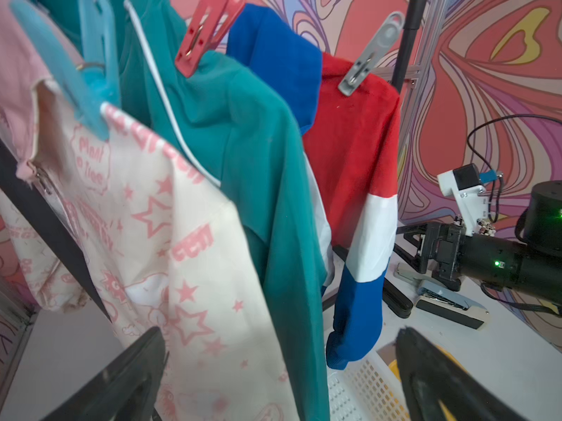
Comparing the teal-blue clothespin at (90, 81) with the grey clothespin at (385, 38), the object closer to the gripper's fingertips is the teal-blue clothespin.
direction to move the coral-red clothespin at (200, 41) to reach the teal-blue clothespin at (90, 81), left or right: left
